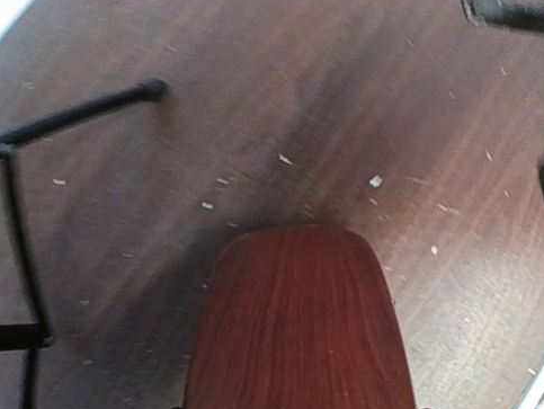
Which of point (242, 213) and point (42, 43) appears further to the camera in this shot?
point (42, 43)

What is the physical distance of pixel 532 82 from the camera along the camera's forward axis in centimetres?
26.9

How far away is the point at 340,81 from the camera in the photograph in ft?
0.966

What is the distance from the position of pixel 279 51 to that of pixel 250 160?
4.12 inches

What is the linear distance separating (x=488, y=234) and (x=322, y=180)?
0.423ft

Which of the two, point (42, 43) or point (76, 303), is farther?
point (42, 43)

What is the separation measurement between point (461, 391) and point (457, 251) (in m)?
0.100

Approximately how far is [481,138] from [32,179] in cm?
40.3

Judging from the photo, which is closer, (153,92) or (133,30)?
(153,92)

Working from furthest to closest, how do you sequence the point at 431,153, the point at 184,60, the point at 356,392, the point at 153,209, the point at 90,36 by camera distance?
the point at 90,36, the point at 184,60, the point at 153,209, the point at 431,153, the point at 356,392

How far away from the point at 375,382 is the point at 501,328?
20.7cm

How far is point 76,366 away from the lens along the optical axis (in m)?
0.266

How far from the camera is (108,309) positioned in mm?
274

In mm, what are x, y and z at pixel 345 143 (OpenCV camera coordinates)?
(54, -46, 279)

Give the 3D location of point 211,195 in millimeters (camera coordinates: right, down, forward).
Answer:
(-46, -7, 285)

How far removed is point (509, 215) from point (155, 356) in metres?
0.285

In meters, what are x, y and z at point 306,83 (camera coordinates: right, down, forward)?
(0.027, -0.098, 0.298)

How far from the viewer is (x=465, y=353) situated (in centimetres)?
22.4

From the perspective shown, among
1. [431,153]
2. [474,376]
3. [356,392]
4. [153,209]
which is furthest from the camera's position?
[153,209]

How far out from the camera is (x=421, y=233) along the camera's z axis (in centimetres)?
25.2

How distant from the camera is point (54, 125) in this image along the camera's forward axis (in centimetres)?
21.2

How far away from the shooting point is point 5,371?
0.276m

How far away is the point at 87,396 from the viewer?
25.8 centimetres
